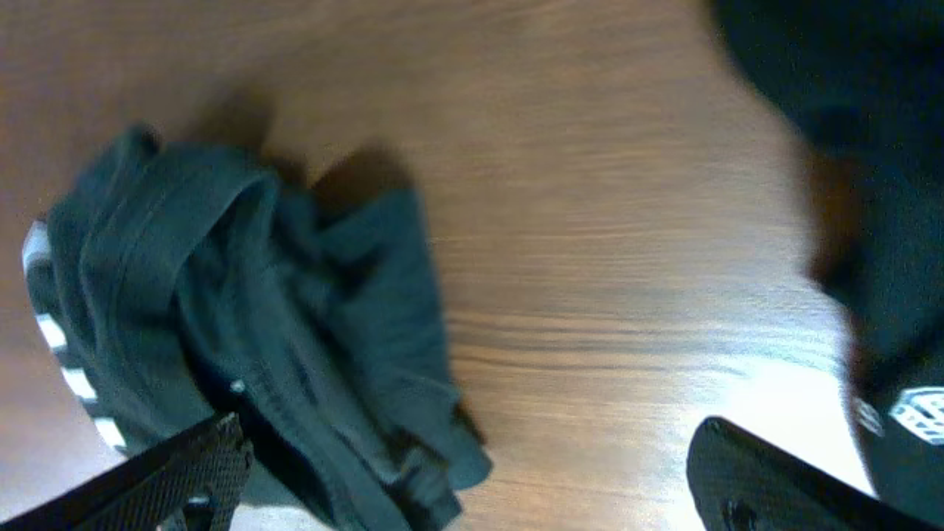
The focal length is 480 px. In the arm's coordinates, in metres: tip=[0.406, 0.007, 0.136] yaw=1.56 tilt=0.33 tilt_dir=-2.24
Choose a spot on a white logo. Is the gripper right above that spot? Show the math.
White logo: pixel (916, 412)
Going straight down, the gripper lands at: (548, 270)
Gap right in the picture ≈ 0.148 m
Gap up in the picture ≈ -0.041 m
Picture right, in the arm's axes = (cos(yaw), sin(yaw)) = (cos(1.56), sin(1.56)) = (0.011, 1.000)
Picture up, in the arm's axes = (-sin(yaw), cos(yaw)) = (-1.000, 0.011)
Move = gap right · picture right + gap up · picture up = 0.148 · (0.011, 1.000) + (-0.041) · (-1.000, 0.011) = (0.043, 0.148) m
New position = tip + move = (0.406, 0.007) + (0.043, 0.148) = (0.449, 0.155) m
Length of the move = √(0.043² + 0.148²) = 0.154 m
Lined up (within 0.02 m)? 0.154 ≥ 0.02, so no
